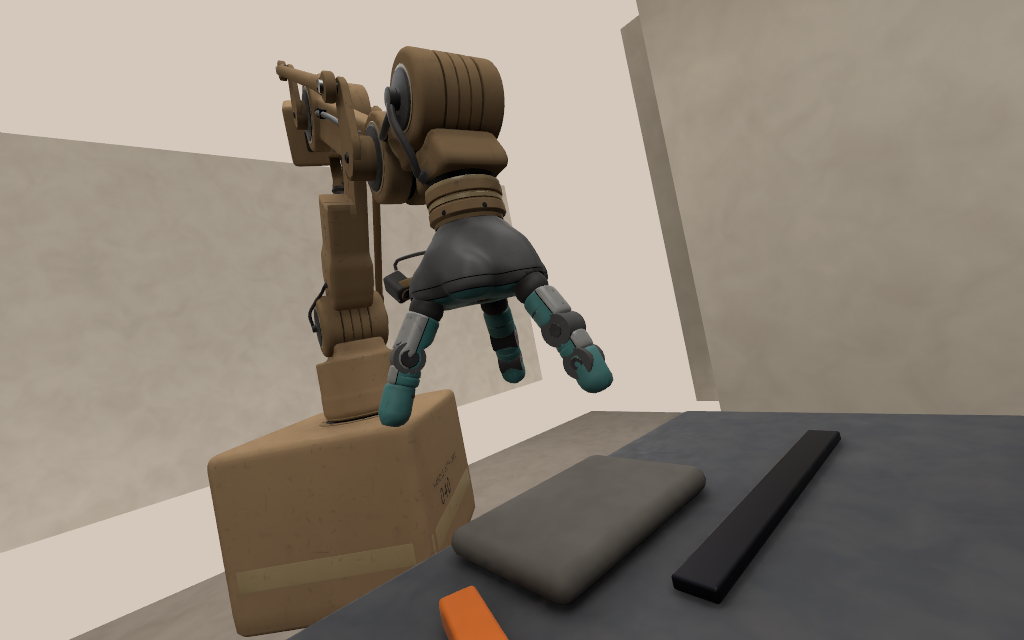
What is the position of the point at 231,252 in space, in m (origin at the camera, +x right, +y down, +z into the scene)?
(-4.069, -0.979, 6.227)

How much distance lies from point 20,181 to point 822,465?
7710 mm

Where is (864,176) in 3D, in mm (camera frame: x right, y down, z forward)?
(2349, -956, 2860)

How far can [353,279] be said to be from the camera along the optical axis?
29.62 inches

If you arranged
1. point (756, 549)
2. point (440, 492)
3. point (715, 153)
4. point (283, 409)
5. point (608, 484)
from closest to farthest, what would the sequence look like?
point (756, 549) < point (608, 484) < point (440, 492) < point (715, 153) < point (283, 409)

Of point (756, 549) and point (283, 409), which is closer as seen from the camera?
point (756, 549)

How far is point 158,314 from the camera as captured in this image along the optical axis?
5.59 metres

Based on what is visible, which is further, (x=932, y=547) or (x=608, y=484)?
(x=608, y=484)

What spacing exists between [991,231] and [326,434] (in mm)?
3618

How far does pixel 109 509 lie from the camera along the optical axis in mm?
5039

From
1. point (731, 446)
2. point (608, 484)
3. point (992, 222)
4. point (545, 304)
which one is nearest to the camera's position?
point (545, 304)

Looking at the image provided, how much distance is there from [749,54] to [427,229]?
20.521 ft

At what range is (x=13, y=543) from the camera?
4.54 meters

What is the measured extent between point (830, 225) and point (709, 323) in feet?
3.71

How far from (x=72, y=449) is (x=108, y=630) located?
11.990ft

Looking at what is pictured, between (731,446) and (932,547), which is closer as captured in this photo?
(932,547)

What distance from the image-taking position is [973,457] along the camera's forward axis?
1.389 ft

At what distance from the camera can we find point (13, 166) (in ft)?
16.20

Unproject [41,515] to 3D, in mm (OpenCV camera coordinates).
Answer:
(-5144, 2138, 4693)

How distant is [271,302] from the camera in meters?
6.47

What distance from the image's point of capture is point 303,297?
677.7 centimetres

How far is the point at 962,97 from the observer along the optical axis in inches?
98.21

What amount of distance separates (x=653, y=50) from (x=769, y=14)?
929 mm
